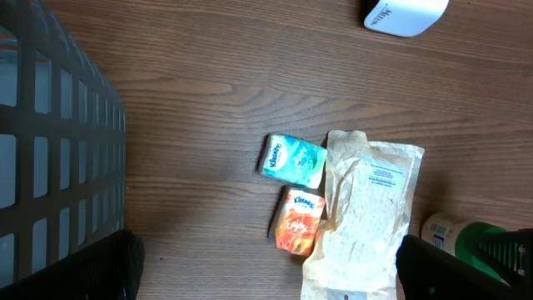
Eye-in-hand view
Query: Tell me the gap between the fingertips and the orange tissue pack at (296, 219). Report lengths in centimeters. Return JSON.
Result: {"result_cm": 24}
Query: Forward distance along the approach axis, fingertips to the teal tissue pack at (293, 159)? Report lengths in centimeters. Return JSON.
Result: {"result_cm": 22}
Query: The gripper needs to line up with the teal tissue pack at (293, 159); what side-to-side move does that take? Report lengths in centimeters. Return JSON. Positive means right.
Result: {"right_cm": 3}
